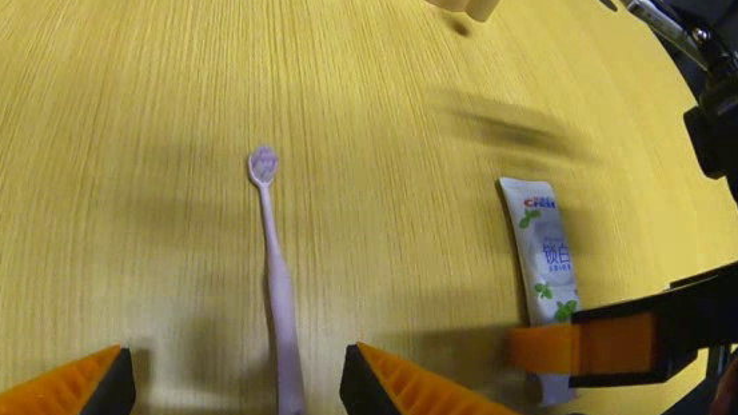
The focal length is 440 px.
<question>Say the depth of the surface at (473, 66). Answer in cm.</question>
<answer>28.0 centimeters</answer>
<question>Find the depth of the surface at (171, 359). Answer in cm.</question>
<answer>14.5 centimeters</answer>
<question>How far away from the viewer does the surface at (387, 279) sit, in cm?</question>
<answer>19.4 centimeters</answer>
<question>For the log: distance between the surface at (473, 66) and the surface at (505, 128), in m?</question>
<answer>0.058 meters</answer>
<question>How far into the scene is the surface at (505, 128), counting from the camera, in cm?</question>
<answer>26.4 centimeters</answer>
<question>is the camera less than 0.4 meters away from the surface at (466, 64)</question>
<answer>yes</answer>
